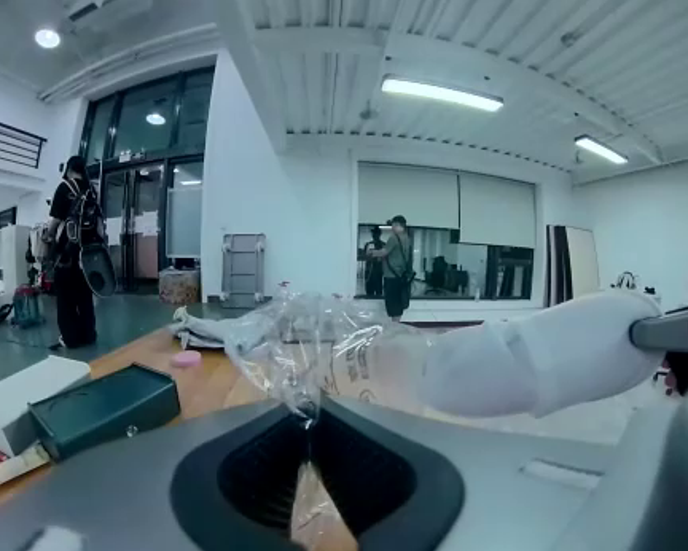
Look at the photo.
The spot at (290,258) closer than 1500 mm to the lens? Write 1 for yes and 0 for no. 0
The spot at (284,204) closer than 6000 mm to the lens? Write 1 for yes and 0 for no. 1
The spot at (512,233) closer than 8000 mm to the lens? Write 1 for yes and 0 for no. 1
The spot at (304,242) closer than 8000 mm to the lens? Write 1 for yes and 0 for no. 1
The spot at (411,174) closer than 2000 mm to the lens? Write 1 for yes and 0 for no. 0
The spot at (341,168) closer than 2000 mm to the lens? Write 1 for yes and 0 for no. 0
